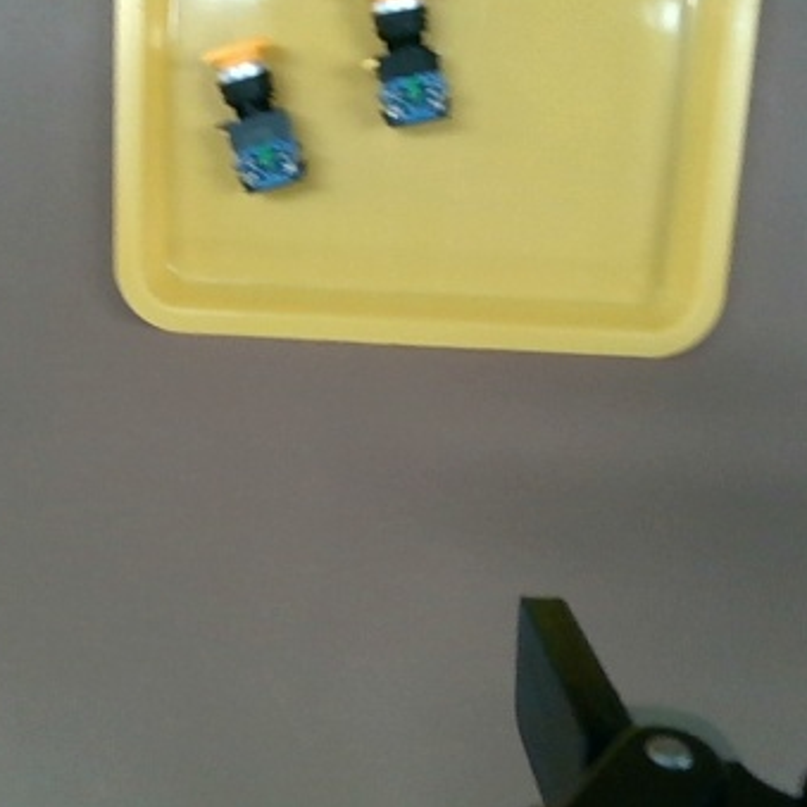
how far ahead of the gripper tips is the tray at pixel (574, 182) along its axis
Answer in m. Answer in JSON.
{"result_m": 0.363}
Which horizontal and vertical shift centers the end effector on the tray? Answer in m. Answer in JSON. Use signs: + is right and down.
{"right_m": 0.159, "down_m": -0.074}
